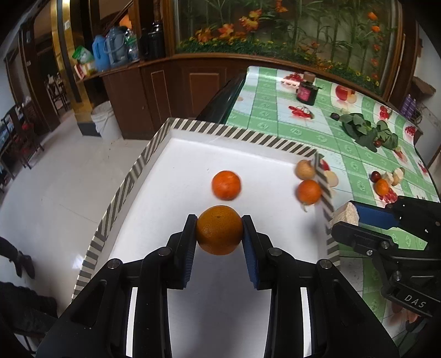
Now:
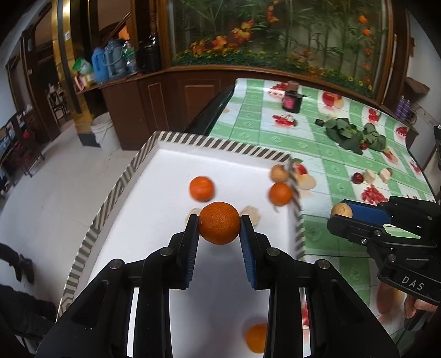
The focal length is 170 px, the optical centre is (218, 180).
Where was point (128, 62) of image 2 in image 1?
[130, 50]
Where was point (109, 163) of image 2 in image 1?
[110, 152]
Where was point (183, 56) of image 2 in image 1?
[188, 43]
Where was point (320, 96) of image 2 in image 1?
[333, 89]
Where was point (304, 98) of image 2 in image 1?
[319, 90]
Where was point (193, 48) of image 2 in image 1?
[198, 35]
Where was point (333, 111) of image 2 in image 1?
[347, 105]
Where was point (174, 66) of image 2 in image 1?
[178, 53]
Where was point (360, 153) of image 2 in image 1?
[375, 150]
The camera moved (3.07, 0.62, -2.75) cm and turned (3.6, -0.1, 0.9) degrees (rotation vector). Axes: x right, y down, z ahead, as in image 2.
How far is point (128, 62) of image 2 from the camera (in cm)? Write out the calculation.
In image 1: (130, 50)
Lens distortion: too large to triangulate
Depth ≈ 102.1 cm
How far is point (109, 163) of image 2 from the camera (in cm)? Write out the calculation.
In image 1: (110, 152)
Lens distortion: too large to triangulate
Depth ≈ 139.4 cm
